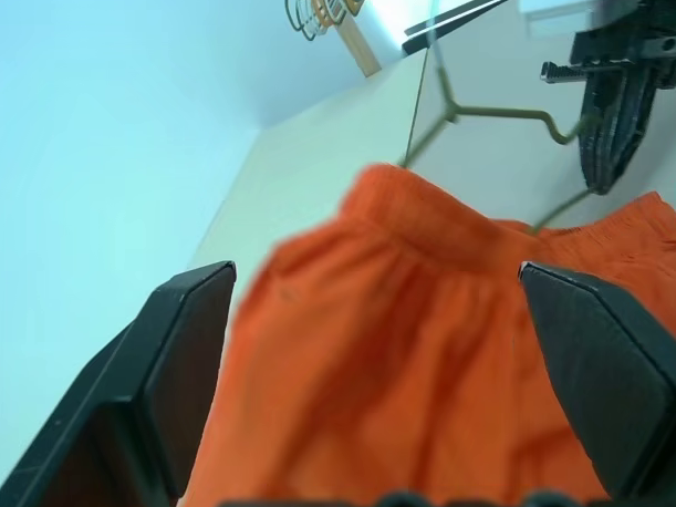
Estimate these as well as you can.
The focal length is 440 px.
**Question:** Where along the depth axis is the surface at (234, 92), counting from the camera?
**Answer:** 87.5 centimetres

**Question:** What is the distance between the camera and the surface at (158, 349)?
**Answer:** 6.5 centimetres

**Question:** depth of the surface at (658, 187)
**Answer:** 30.0 centimetres

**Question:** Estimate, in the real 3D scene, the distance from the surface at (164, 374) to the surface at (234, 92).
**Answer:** 89.9 centimetres

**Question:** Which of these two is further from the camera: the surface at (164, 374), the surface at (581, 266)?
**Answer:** the surface at (581, 266)

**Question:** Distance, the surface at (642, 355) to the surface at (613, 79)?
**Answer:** 25.1 centimetres

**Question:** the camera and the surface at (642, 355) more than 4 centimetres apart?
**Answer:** yes

